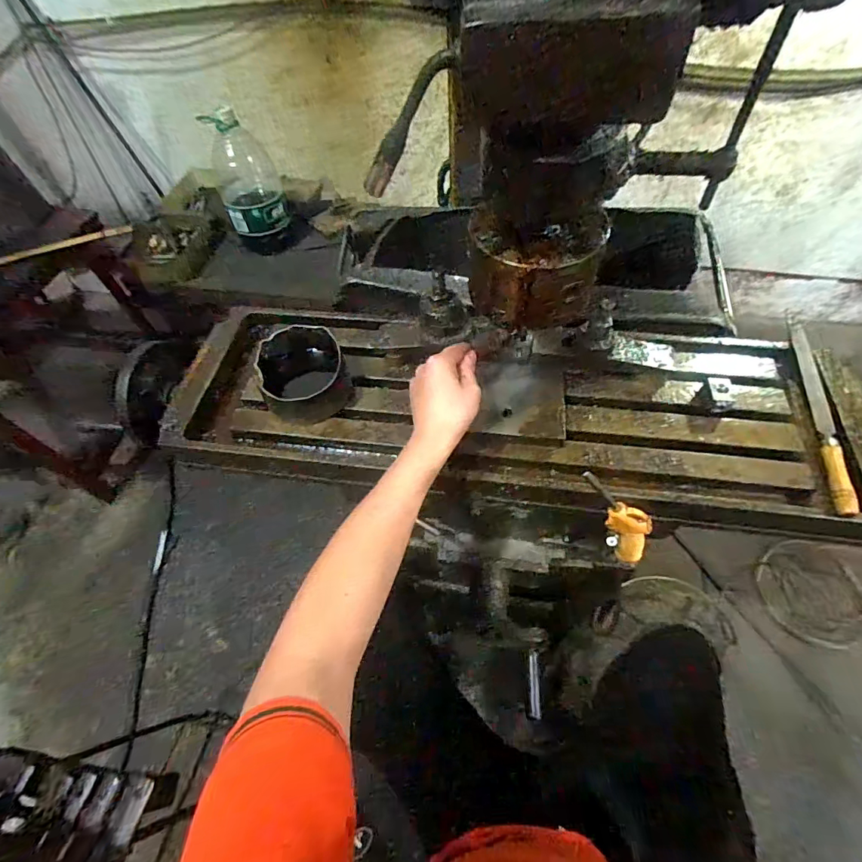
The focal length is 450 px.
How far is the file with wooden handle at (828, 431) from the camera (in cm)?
50.7
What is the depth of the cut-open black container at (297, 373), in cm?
54.5
